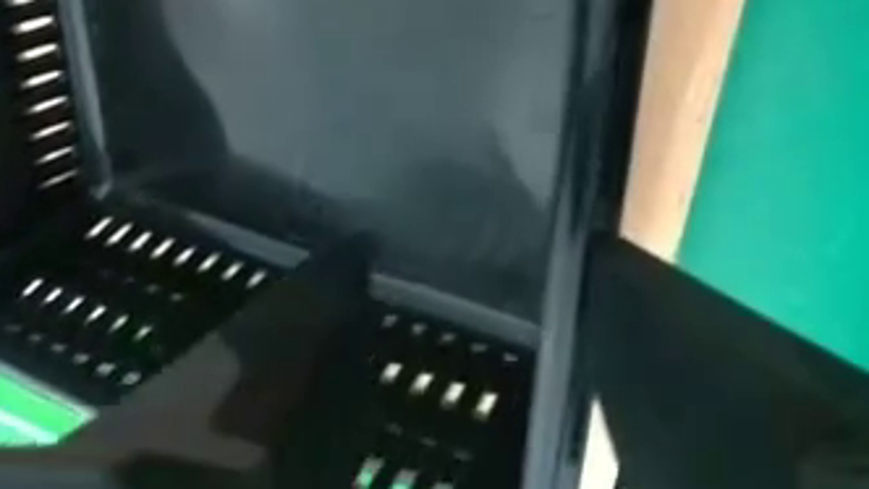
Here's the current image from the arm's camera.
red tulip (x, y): Not in view.
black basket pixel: <210, 100>
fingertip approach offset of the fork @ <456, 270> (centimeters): Not visible.
